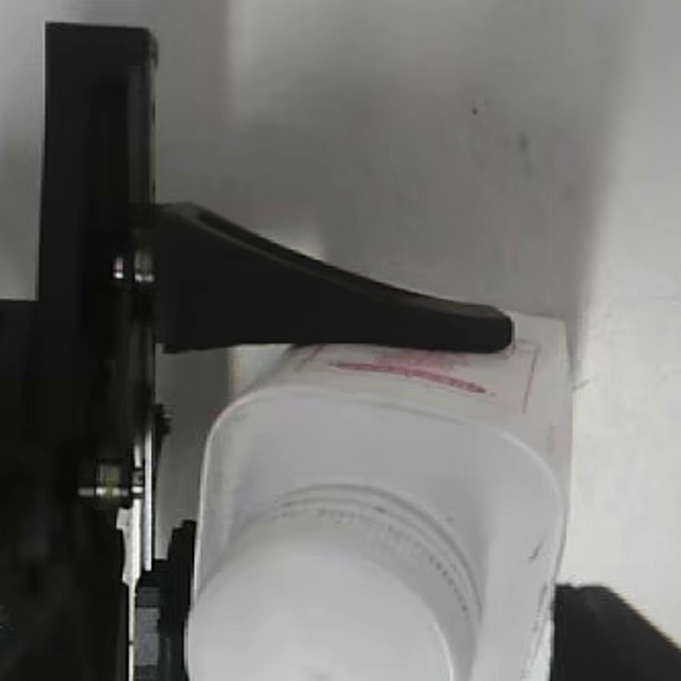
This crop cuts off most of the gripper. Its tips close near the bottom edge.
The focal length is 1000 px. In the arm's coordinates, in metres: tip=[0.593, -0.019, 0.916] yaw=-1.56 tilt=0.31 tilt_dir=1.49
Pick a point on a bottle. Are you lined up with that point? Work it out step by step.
Bottle: at (385, 485)
Where the gripper would land: (335, 631)
Offset right in the image ≈ 0.001 m
Offset up in the image ≈ 0.011 m
Image right, in the arm's axes = (cos(yaw), sin(yaw)) = (cos(-1.56), sin(-1.56)) = (0.011, -1.000)
Image up, in the arm's axes = (-sin(yaw), cos(yaw)) = (1.000, 0.011)
Move = offset right × image right + offset up × image up = 0.001 × (0.011, -1.000) + 0.011 × (1.000, 0.011) = (0.011, -0.001) m
Target = tip + move = (0.593, -0.019) + (0.011, -0.001) = (0.604, -0.020) m
Distance to move = √(0.011² + (-0.001)²) = 0.011 m
Lined up (within 0.02 m)? 0.011 < 0.02, so yes
